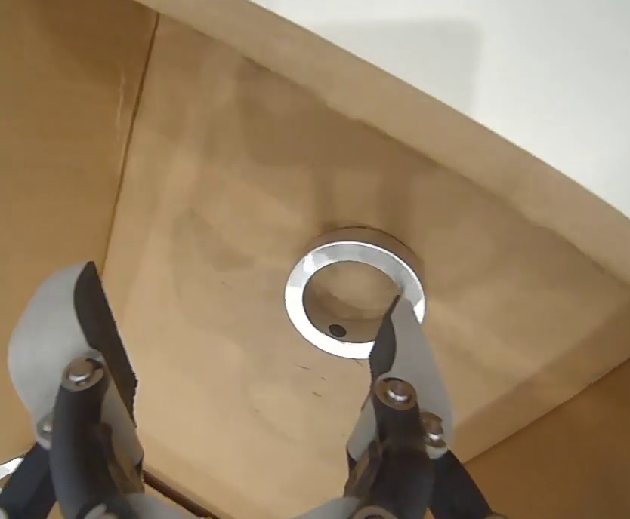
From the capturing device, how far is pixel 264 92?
0.12m

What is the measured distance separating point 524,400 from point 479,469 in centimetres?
4.0

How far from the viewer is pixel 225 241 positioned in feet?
0.50

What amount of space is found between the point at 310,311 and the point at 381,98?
0.320 feet

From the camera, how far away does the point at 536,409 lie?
0.15 meters

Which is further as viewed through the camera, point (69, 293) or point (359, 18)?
point (359, 18)

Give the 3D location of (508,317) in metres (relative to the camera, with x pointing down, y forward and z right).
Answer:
(0.021, 0.140, 0.068)

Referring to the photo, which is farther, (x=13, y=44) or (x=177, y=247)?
(x=177, y=247)

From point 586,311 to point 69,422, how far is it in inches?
6.21

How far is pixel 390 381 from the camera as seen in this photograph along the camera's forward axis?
94mm

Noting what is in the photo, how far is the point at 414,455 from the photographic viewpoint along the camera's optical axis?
7.5 cm

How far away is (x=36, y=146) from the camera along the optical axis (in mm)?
108

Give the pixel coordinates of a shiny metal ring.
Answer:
[352, 291]

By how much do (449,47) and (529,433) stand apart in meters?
0.15

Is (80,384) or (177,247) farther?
(177,247)

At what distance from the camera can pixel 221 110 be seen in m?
0.13

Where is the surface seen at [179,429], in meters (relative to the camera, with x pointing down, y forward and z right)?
(0.110, 0.214, -0.086)

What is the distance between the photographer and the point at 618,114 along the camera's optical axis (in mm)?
113
